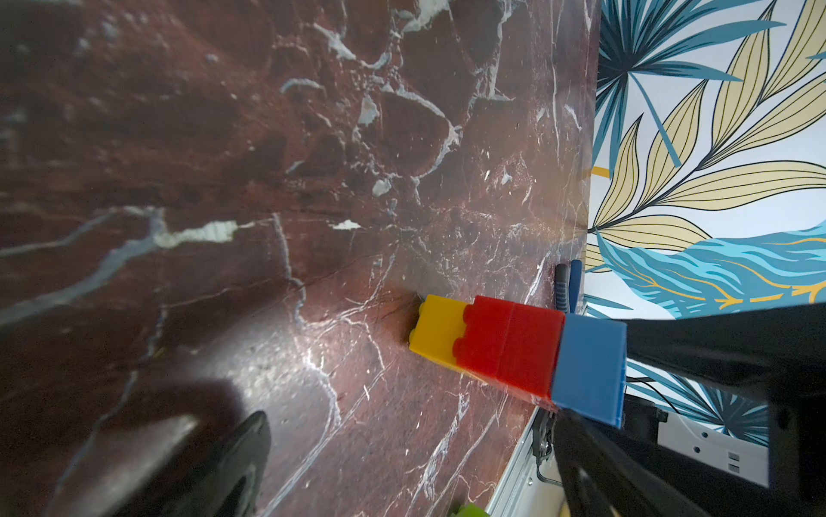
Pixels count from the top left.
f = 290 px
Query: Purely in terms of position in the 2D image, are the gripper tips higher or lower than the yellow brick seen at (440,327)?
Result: lower
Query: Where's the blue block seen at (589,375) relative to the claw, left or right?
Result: right
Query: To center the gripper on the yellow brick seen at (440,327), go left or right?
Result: right
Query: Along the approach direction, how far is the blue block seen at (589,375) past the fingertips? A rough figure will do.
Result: 1 centimeter
